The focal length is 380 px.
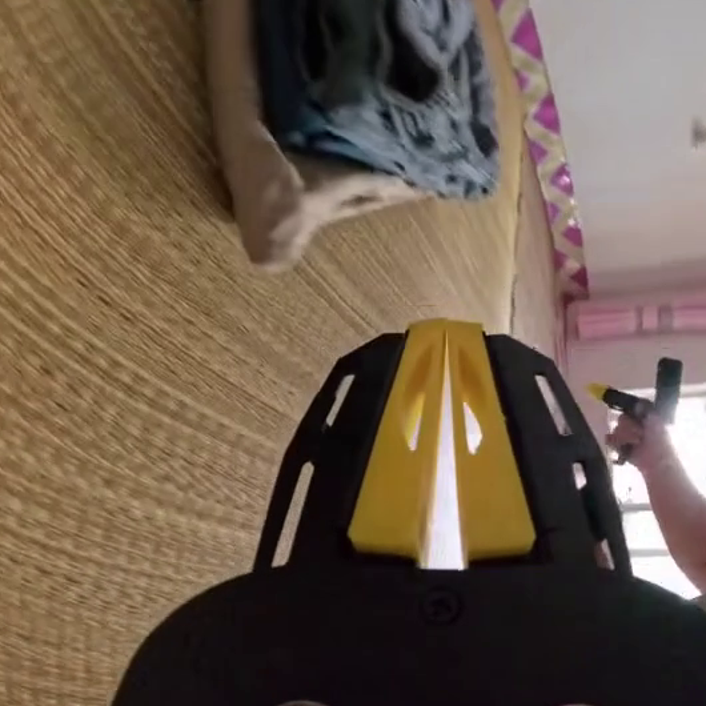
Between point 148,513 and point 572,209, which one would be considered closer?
point 148,513

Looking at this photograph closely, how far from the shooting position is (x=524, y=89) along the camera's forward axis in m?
1.47

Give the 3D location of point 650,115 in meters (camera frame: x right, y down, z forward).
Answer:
(1.478, -1.240, 1.268)

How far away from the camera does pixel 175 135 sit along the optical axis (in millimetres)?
234

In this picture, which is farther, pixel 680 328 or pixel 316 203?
pixel 680 328

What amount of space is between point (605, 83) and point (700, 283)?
1829 mm

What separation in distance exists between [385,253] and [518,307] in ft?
2.70

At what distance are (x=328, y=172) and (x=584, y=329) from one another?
278.2 cm

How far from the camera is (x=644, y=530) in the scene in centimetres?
182.7

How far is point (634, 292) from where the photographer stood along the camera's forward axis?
93.63 inches

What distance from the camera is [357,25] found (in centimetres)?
20.6

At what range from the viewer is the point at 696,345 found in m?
1.92

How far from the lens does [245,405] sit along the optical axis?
0.29 meters

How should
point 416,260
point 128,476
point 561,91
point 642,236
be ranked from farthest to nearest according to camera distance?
point 642,236, point 561,91, point 416,260, point 128,476

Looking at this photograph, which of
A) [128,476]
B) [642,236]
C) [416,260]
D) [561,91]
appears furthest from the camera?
[642,236]

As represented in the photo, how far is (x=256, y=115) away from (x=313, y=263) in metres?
0.15

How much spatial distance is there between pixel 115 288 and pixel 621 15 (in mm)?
2064

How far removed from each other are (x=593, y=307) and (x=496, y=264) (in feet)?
6.86

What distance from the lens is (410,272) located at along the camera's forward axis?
50.5cm

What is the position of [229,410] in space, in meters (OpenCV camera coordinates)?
(-0.093, 0.044, 0.281)

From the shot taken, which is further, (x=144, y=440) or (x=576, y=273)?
(x=576, y=273)

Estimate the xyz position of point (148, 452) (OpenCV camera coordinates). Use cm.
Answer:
(-13.4, 6.4, 22.7)

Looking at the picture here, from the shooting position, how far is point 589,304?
2.47 metres
